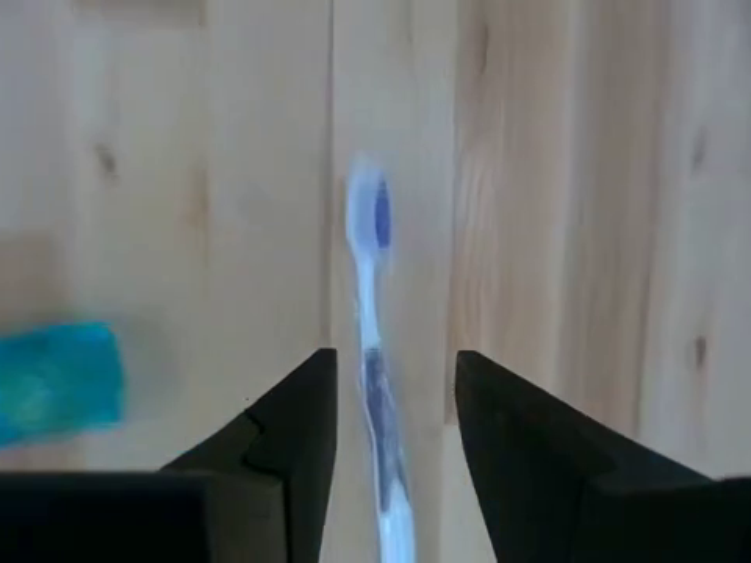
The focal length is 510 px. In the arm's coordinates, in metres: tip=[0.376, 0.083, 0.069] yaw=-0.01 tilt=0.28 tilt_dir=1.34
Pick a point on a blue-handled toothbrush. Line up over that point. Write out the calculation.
Blue-handled toothbrush: pixel (374, 338)
Where the gripper would land: (364, 315)
Error right in the picture: about 0.004 m
Error up in the picture: about -0.009 m
Picture right, in the arm's axes = (cos(yaw), sin(yaw)) = (cos(-0.01), sin(-0.01)) = (1.000, -0.010)
Picture up, in the arm's axes = (-sin(yaw), cos(yaw)) = (0.010, 1.000)
Move = error right * picture right + error up * picture up = 0.004 * (1.000, -0.010) + (-0.009) * (0.010, 1.000) = (0.004, -0.009) m
Goal = tip + move = (0.376, 0.083) + (0.004, -0.009) = (0.380, 0.074) m
Distance to move = sqrt(0.004^2 + (-0.009)^2) = 0.010 m
Lined up to begin with (within 0.02 m)? 0.010 < 0.02, so yes
